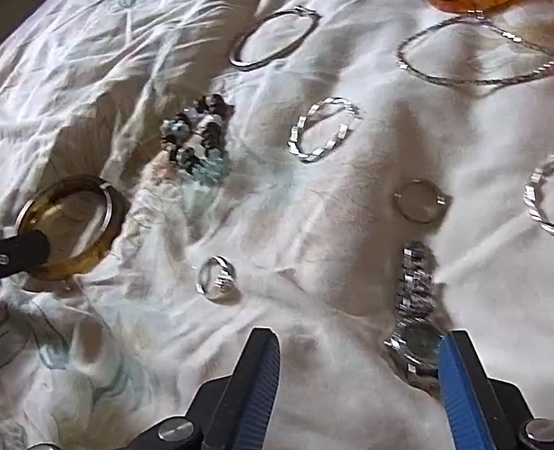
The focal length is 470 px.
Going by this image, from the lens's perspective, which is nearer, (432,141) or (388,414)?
(388,414)

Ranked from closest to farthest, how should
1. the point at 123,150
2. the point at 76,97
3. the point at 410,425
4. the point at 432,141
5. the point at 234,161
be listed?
1. the point at 410,425
2. the point at 432,141
3. the point at 234,161
4. the point at 123,150
5. the point at 76,97

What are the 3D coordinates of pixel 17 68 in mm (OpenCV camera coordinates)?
(-345, -196, 515)

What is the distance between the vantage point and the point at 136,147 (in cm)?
29.0

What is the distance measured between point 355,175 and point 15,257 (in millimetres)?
173

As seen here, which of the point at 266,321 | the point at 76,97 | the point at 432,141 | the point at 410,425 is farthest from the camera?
the point at 76,97

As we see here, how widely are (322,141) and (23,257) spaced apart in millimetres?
165

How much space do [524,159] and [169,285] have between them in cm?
16.9

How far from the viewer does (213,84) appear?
31.4cm

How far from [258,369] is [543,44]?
221mm

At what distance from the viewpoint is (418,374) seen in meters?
0.149

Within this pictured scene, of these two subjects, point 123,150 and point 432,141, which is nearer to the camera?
point 432,141

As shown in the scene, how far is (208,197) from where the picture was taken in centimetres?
23.8

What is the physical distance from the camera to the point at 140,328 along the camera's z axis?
198 millimetres

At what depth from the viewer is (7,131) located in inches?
15.32

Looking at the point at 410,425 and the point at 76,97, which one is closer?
the point at 410,425

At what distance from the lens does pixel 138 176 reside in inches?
10.92

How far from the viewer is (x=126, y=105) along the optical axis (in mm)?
313

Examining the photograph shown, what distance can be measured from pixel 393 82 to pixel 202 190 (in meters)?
0.114

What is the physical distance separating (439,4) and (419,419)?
0.797 ft

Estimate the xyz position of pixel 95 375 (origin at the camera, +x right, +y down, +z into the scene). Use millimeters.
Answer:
(-86, 68, 197)

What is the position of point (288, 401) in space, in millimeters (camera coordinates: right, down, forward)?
(3, 59, 148)

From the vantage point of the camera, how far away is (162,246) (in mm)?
231
